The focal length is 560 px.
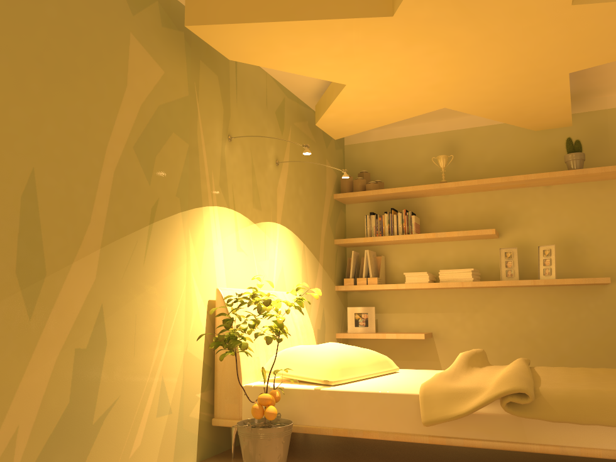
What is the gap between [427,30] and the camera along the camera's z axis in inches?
111

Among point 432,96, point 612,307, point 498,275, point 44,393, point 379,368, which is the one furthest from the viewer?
point 498,275

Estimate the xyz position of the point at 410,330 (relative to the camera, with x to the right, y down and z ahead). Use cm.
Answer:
(88, 85, 475)

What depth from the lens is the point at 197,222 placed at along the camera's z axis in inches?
118

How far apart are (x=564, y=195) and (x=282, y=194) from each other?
2.24 metres

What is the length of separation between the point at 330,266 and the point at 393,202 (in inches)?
33.0

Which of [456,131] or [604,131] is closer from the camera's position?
[604,131]

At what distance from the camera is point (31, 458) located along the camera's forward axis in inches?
77.7

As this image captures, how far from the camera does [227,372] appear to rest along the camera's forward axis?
2.94m

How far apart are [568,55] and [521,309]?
208 centimetres

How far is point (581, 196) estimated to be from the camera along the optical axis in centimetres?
434

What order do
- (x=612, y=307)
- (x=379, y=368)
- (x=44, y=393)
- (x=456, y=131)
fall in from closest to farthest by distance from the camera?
1. (x=44, y=393)
2. (x=379, y=368)
3. (x=612, y=307)
4. (x=456, y=131)

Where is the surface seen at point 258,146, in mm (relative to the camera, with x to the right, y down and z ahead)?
(-328, -558, 3670)

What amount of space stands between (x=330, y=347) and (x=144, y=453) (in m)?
1.14

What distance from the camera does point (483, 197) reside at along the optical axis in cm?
464

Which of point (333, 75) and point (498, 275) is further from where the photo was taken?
point (498, 275)

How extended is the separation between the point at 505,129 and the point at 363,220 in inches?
56.1

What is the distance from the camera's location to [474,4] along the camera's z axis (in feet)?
8.45

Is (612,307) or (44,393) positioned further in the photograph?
(612,307)

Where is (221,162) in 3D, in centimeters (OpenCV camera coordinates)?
(-50, -40, 325)

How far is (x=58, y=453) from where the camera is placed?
208cm

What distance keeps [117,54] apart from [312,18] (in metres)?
0.93

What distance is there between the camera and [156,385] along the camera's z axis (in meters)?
2.60
